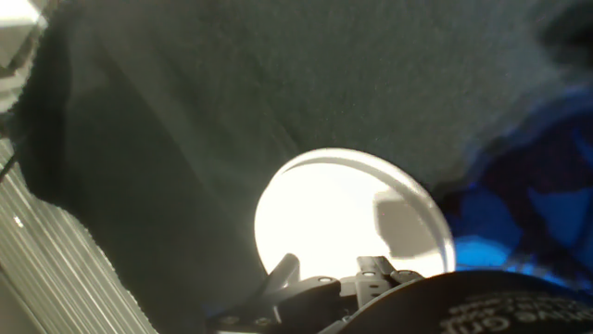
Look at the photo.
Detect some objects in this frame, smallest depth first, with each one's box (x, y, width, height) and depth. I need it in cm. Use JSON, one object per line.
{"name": "blue patterned fabric", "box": [439, 88, 154, 204], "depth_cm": 23.6}
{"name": "white round plate", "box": [255, 148, 200, 131], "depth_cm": 27.2}
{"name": "dark green cloth", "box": [13, 0, 547, 334], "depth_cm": 35.4}

